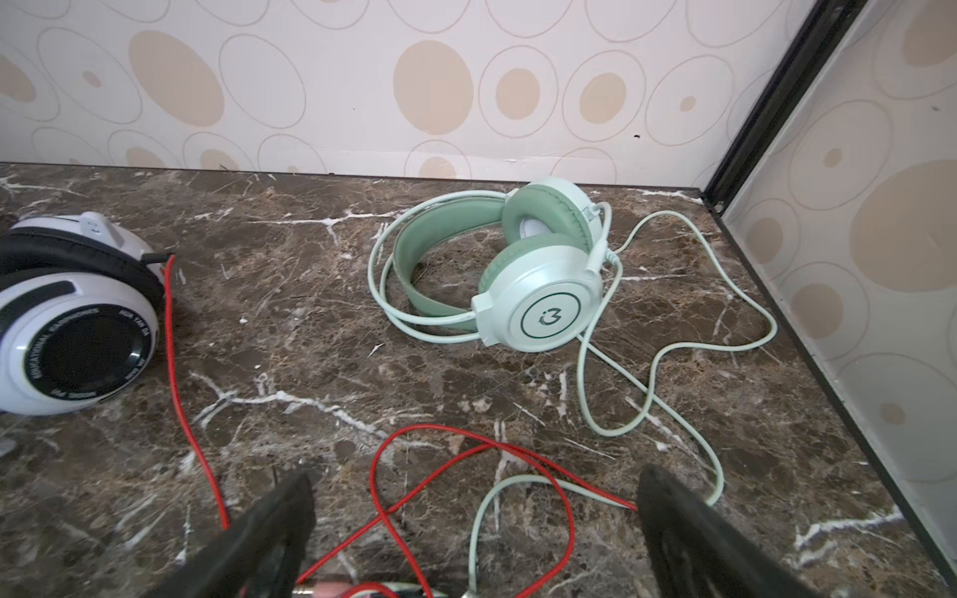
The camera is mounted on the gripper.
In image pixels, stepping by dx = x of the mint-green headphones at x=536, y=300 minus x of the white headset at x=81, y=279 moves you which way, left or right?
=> Right
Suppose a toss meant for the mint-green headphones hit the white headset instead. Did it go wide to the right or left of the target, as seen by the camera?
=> Left
